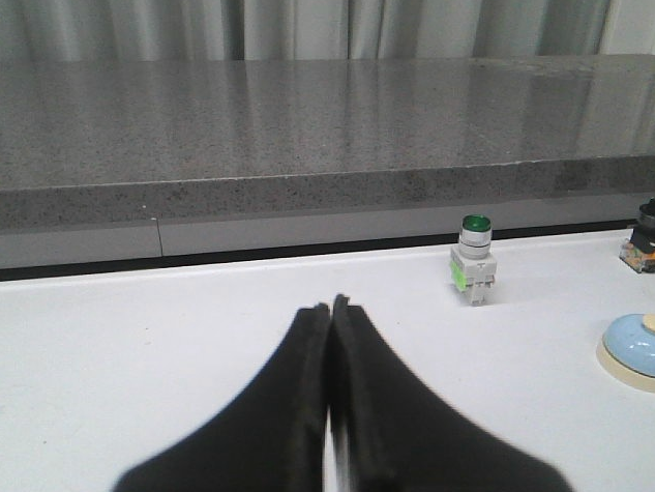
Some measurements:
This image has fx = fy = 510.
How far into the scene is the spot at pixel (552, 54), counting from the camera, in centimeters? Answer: about 119.5 cm
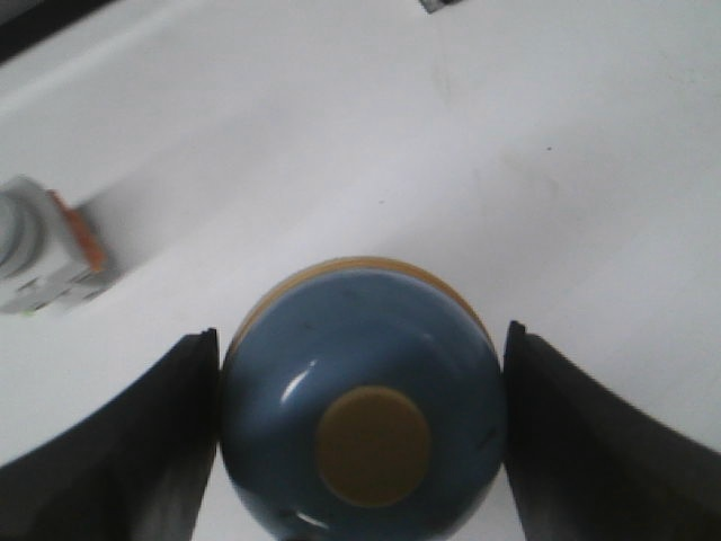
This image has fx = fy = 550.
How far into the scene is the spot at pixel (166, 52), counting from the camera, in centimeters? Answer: about 25.5 cm
